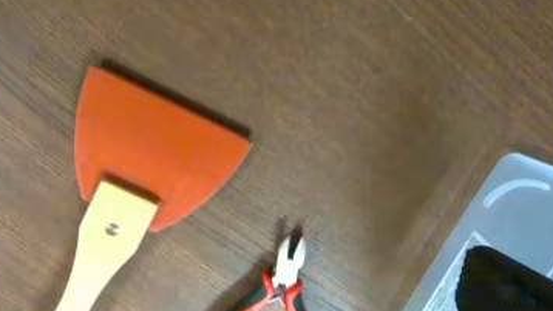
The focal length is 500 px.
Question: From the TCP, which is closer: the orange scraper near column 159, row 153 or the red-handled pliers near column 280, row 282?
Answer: The orange scraper

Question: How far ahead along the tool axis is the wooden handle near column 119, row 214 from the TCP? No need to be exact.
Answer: Approximately 15 cm

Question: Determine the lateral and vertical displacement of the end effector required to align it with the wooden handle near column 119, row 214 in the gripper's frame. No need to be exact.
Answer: 6 cm to the left and 11 cm down

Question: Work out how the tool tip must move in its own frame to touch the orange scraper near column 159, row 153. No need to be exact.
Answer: 4 cm to the left, 8 cm down and 16 cm forward

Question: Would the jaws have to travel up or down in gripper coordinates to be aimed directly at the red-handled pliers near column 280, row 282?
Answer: Down

